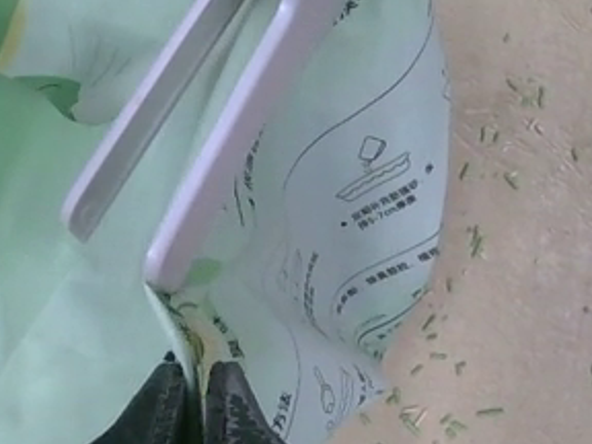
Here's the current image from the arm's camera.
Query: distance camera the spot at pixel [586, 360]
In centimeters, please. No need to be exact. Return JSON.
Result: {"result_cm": 33}
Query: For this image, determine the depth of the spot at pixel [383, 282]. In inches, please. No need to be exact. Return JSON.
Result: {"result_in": 11}
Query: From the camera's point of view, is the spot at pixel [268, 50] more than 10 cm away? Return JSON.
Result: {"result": true}
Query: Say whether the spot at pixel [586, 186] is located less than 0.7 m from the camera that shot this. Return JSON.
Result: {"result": true}
